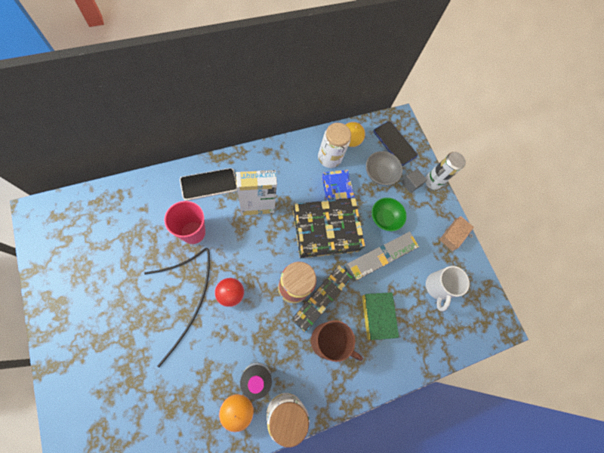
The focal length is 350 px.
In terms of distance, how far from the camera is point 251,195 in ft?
2.64

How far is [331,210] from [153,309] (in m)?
0.50

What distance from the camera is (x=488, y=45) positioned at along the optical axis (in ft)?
7.23

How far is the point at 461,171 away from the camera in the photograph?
1887 millimetres

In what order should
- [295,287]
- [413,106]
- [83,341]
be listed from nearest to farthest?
1. [295,287]
2. [83,341]
3. [413,106]

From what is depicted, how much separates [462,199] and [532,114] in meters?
0.78

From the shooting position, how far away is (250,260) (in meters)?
0.89

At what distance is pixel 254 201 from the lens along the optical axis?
841 mm

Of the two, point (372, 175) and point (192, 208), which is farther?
point (372, 175)

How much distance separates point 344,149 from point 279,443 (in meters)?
0.69

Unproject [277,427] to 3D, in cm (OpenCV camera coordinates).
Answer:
(-4.8, 39.4, 67.8)

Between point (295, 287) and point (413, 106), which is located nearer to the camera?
point (295, 287)

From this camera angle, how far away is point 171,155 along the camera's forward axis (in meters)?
1.05

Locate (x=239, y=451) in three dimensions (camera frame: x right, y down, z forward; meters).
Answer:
(-0.136, 0.492, 0.758)

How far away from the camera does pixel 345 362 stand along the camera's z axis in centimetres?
84.1

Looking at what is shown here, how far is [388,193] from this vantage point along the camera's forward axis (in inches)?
39.25

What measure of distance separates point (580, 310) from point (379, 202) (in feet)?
4.80
